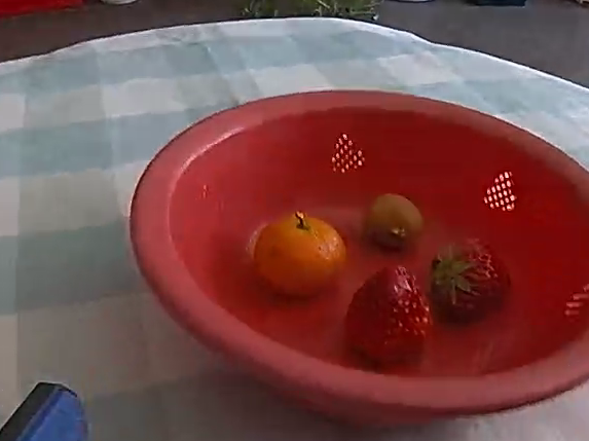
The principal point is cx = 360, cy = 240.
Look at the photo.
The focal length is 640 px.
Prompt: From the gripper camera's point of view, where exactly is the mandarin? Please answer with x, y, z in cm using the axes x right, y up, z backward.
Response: (-1.9, -1.7, -25.9)

